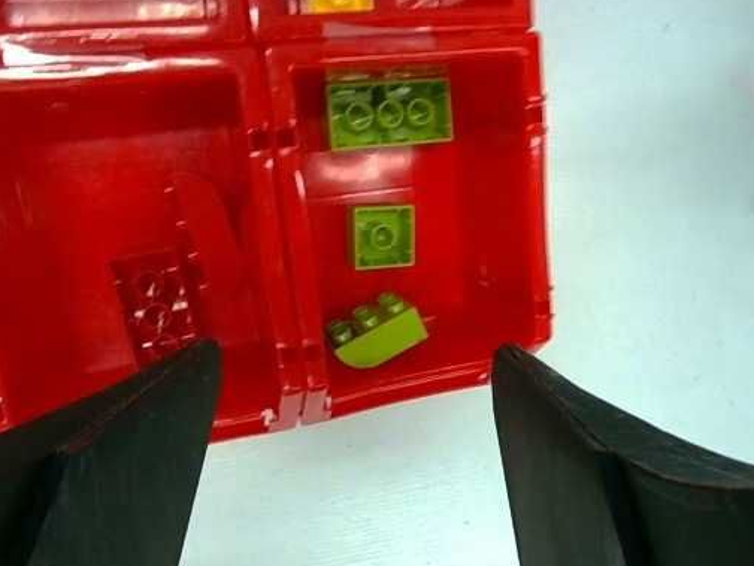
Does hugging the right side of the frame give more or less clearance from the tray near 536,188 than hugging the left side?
less

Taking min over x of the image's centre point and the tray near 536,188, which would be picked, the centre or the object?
the centre

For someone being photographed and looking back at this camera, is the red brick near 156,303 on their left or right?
right

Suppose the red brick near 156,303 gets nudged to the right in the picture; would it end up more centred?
yes

